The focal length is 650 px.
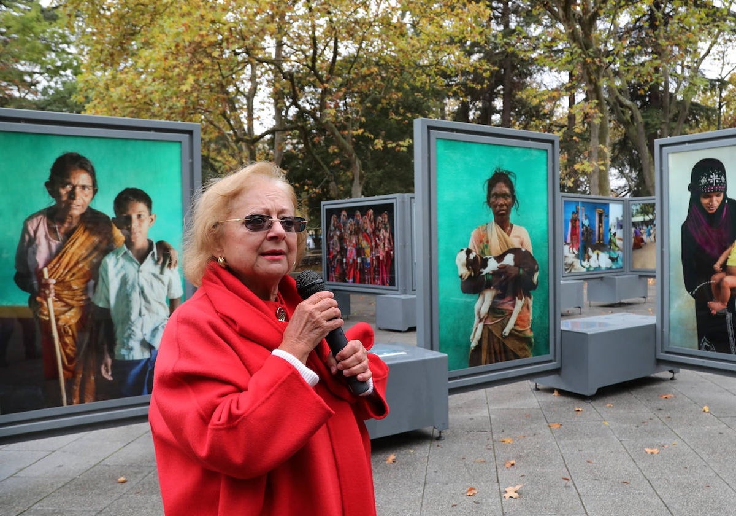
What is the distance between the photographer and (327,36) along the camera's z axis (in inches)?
733

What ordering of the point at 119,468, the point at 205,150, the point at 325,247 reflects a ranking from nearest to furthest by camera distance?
the point at 119,468 < the point at 325,247 < the point at 205,150

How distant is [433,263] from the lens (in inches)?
227

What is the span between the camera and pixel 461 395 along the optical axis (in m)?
7.26

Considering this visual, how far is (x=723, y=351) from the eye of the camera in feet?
21.2

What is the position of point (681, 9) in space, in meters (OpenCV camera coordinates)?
(8.87, -7.02, 18.41)

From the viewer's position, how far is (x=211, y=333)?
1.60 metres

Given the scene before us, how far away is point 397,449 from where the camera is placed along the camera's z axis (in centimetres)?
528

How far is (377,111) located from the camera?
2367 cm

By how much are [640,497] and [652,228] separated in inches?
570

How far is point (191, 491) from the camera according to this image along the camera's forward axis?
5.35 ft

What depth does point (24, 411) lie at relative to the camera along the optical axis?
14.6ft

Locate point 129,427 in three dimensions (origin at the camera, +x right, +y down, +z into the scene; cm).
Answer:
(-231, 164, 630)

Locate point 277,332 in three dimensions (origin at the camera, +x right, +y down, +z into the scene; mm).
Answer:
(-241, 198, 1731)

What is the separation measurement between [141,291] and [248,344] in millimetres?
3513

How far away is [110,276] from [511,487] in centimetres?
318

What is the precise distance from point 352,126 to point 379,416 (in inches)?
828

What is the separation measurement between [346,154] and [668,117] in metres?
11.4

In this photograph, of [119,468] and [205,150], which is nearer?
[119,468]

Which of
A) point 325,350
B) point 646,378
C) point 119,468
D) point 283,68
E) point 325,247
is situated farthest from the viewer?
point 283,68

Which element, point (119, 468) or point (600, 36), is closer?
point (119, 468)

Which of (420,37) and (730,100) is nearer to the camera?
(420,37)

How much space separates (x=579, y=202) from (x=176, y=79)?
1088 centimetres
